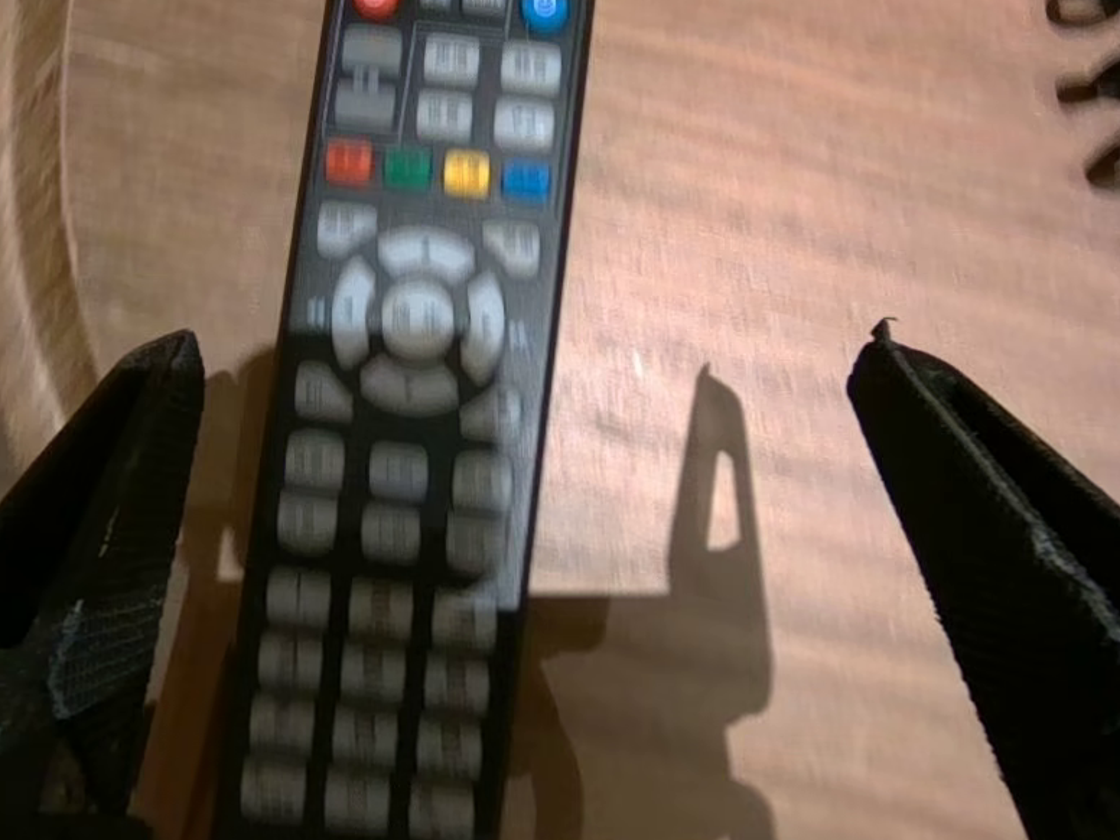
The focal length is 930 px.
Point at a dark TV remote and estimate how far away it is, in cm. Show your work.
Location: (373, 681)
Edges: (272, 409), (541, 441)
Span in pixels = sqrt((541 - 272)^2 + (441 - 409)^2) = 271 px
Physical span ≈ 4.8 cm
Distance from the camera = focal length * physical span / span in pixels = 930 * 4.8 / 271 = 16.5 cm
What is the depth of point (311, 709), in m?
0.158
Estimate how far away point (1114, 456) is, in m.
0.174
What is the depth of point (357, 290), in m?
0.168
